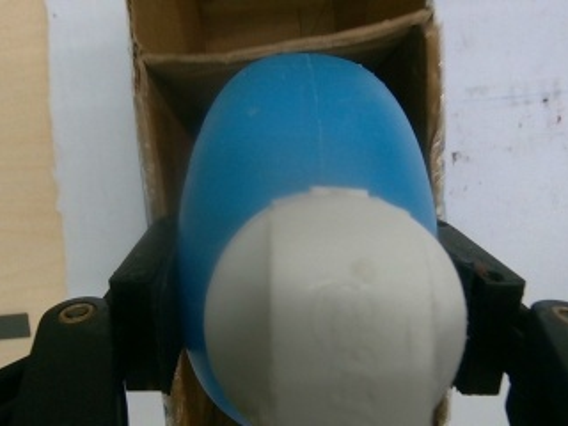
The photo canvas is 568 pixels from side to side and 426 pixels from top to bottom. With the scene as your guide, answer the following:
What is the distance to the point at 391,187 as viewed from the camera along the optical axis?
0.220 ft

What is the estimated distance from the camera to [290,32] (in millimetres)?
284

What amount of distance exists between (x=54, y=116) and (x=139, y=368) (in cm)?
29.3

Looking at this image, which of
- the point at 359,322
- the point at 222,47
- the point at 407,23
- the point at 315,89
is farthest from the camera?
the point at 222,47

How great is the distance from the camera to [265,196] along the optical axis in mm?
63

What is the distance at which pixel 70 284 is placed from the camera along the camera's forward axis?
1.004 feet

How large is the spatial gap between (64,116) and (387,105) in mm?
296

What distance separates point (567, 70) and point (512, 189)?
0.09 meters

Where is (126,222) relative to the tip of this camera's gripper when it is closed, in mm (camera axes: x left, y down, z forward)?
(127, 0, 184)

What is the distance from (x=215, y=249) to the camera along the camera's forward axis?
67 millimetres

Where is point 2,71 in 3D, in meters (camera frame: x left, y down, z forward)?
(0.231, -0.116, 0.300)

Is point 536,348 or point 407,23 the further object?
point 407,23

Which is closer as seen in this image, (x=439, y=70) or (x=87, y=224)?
(x=439, y=70)

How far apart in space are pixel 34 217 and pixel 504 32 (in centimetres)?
39.4

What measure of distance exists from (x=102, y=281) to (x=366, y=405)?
299 mm

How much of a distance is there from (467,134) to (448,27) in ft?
0.26

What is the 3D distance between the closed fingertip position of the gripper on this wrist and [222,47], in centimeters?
21.9

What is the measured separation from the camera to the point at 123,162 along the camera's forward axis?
0.29 metres

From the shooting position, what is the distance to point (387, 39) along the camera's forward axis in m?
0.14

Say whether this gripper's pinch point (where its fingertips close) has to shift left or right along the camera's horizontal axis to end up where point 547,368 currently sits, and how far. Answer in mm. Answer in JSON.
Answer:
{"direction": "right", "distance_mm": 37}

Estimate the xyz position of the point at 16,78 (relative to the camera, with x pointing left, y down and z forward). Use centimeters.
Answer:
(21.9, -11.0, 30.0)

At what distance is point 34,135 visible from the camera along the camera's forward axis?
0.30 m

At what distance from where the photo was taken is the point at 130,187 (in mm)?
295

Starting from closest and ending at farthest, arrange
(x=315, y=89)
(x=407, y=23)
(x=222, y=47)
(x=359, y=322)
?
1. (x=359, y=322)
2. (x=315, y=89)
3. (x=407, y=23)
4. (x=222, y=47)

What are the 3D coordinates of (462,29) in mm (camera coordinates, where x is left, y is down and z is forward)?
(-130, -135, 290)

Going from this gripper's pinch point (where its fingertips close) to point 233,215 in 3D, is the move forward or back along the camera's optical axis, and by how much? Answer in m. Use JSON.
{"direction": "back", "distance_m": 0.049}

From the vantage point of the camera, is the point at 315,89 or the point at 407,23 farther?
the point at 407,23
